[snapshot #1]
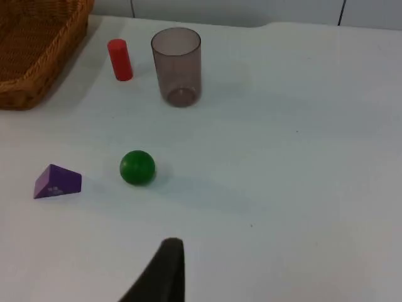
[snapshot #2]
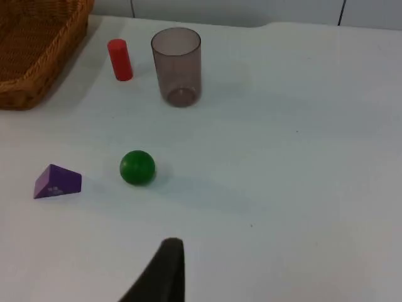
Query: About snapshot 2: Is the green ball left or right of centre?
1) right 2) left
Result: 2
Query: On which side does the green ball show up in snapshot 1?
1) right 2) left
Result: 2
